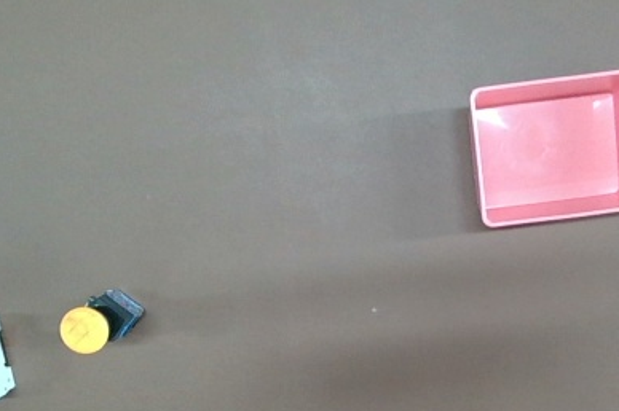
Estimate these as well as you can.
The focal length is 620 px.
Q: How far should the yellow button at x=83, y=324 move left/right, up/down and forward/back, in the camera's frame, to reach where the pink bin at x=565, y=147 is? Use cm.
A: right by 40.3, up by 15.3, forward by 5.4
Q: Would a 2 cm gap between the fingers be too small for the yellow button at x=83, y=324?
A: Yep.
